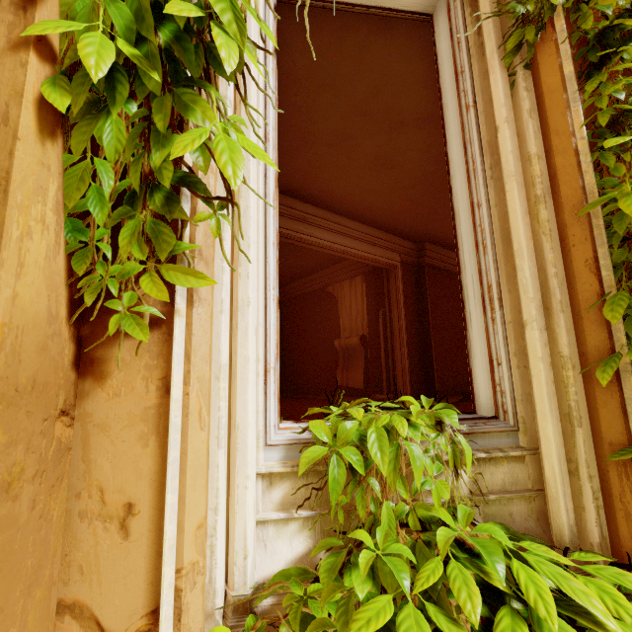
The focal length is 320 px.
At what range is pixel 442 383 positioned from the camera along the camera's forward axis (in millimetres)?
7406

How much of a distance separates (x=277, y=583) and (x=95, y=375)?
0.90 metres

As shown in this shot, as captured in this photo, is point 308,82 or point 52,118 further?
point 308,82

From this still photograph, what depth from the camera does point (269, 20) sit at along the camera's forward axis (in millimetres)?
1651

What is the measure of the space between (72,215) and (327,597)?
1.40m

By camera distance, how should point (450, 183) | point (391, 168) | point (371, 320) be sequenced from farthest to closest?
point (371, 320) > point (391, 168) > point (450, 183)

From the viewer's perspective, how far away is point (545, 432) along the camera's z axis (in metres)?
1.36

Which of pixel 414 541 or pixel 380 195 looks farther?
pixel 380 195

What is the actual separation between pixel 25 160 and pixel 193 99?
49 cm

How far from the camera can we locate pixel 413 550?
44.5 inches

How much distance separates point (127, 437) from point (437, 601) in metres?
1.09

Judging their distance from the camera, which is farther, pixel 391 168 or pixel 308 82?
pixel 391 168

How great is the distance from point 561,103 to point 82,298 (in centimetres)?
220

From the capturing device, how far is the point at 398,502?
4.30 ft

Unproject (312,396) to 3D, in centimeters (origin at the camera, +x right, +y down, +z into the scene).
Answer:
(-11, 245, 962)

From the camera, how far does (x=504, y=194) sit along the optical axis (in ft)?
5.26

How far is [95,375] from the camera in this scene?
1.02 m

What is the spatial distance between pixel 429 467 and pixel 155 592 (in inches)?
39.6

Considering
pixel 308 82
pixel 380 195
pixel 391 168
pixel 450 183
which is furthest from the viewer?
pixel 380 195

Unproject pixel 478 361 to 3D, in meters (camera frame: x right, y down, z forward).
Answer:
(0.85, 0.24, 1.66)

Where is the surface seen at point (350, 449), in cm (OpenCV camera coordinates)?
(13, 52, 124)

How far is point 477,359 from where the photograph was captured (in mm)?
1671

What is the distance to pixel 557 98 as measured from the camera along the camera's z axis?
4.95 ft
